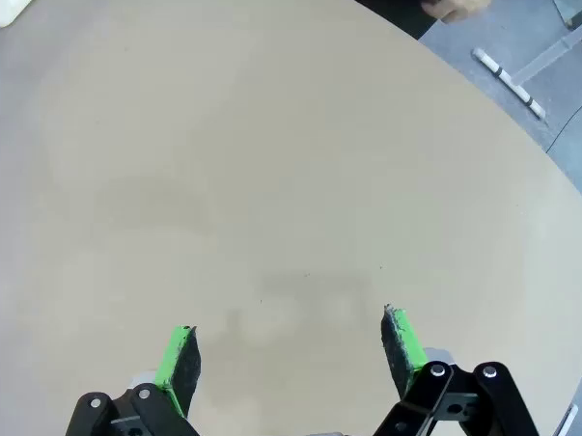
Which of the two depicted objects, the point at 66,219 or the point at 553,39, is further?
the point at 553,39

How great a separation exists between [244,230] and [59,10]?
0.323 meters

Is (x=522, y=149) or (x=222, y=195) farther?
(x=522, y=149)

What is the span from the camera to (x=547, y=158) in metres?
0.320

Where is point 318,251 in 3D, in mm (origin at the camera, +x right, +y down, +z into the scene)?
(22, 26, 266)

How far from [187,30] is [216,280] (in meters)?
0.226

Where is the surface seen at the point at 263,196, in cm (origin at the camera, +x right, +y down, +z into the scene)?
(-2.1, -1.7, 26.6)

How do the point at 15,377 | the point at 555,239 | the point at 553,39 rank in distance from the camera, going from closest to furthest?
the point at 15,377 < the point at 555,239 < the point at 553,39

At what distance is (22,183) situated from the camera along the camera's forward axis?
23.9 cm

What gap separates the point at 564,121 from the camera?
4.023 feet

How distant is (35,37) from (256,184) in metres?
0.298

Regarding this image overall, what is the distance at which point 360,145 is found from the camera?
0.932 ft

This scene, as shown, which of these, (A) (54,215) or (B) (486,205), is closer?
(A) (54,215)

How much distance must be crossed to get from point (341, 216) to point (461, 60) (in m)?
1.269

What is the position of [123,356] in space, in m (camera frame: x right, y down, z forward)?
(-0.131, 0.107, 0.232)

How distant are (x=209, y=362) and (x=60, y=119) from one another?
0.803ft

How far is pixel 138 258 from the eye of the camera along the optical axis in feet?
0.806

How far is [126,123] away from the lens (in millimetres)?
259

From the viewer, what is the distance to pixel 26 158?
242 millimetres

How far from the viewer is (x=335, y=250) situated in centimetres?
26.8

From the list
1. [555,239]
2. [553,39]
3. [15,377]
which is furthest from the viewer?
[553,39]

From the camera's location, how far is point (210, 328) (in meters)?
0.246

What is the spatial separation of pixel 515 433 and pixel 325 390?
0.678 feet
